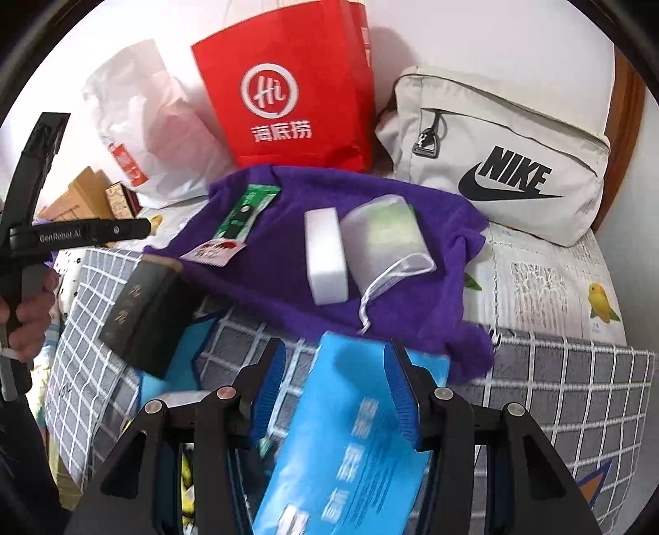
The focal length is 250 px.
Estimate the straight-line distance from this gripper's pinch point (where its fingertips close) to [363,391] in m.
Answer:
0.035

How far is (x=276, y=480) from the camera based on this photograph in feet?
0.372

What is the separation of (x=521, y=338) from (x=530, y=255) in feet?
0.419

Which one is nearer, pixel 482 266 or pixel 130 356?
pixel 130 356

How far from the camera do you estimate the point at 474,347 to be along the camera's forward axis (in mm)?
179

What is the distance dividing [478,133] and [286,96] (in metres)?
0.242

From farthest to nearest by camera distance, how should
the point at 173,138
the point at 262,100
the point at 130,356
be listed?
the point at 173,138 > the point at 262,100 > the point at 130,356

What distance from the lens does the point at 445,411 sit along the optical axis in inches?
2.63

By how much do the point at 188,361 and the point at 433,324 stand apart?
0.787 feet

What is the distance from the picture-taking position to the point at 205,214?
1.046ft

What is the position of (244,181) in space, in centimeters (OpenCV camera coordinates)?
(-14.2, -15.6, 36.2)

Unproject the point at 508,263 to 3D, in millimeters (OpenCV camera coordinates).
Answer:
(202, -20, 244)

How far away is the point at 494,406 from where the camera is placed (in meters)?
0.160

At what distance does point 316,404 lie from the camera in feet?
0.459

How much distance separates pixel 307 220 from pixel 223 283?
0.102 meters

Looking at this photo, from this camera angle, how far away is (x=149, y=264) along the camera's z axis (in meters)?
0.229

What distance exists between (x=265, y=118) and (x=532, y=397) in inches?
17.80

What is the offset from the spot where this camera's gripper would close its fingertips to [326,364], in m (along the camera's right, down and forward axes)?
(-0.006, 0.017, 0.025)

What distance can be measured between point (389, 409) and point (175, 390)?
0.213 meters

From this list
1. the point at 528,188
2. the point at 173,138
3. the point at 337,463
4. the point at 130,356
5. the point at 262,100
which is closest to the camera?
the point at 337,463

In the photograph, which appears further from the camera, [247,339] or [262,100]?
[262,100]

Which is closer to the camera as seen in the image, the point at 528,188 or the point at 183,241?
the point at 528,188

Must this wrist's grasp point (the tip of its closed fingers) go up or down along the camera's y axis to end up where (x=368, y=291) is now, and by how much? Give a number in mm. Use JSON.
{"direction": "up", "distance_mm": 26}

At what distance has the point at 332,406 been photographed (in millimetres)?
137

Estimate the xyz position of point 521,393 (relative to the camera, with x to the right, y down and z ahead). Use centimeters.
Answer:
(16.0, 9.7, 15.8)

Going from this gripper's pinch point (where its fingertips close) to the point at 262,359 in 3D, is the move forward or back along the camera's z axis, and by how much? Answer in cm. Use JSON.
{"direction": "back", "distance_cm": 3.2}

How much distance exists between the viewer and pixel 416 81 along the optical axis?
0.760ft
